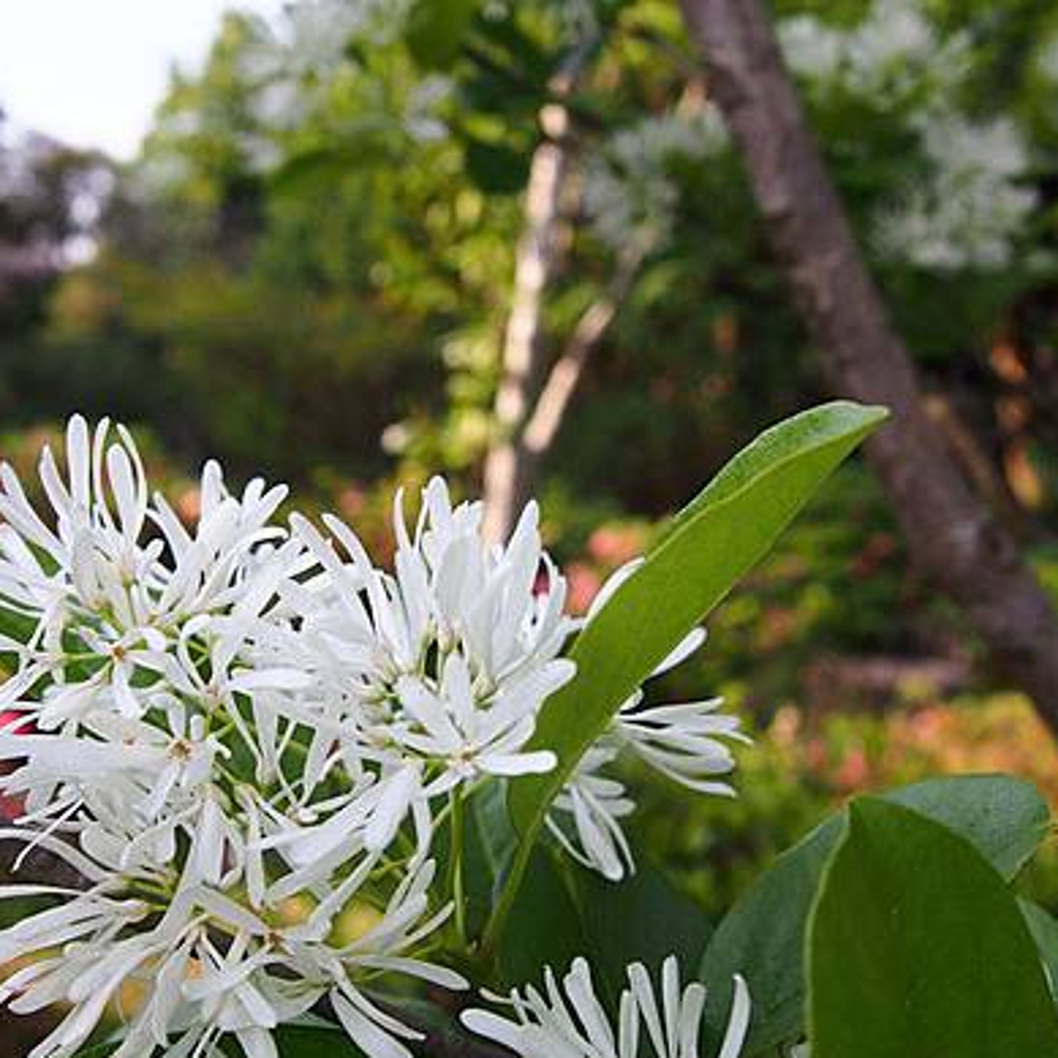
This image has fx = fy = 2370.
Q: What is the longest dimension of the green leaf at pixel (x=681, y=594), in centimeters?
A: 7.9 centimeters
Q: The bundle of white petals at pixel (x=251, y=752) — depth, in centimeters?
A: 30.5 centimeters
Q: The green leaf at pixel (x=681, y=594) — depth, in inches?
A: 11.4 inches
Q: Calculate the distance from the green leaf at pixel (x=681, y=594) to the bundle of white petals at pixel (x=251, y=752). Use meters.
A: 0.059 meters
